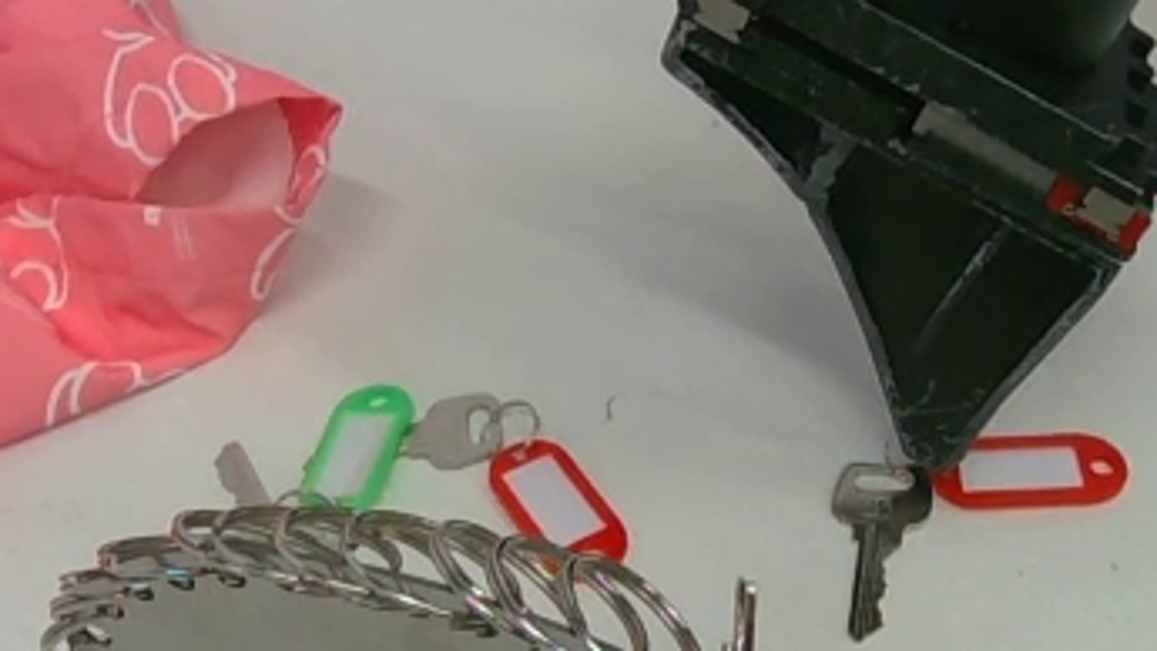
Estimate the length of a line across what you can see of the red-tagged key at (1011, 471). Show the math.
Physical size ≈ 4.3 cm
Edge pixels: (950, 471), (1125, 471)
Size in the image = 1125 − 950 = 175 px
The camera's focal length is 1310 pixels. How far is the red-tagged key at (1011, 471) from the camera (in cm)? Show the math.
Distance from the camera = focal length × physical size ÷ size in the image = 1310 × 4.3 ÷ 175 = 32.2 cm
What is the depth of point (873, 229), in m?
0.275
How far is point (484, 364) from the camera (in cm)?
36.3
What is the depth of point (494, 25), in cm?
46.8
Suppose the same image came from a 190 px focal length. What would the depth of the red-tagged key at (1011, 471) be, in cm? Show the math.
Distance from the camera = focal length × physical size ÷ size in the image = 190 × 4.3 ÷ 175 = 4.7 cm
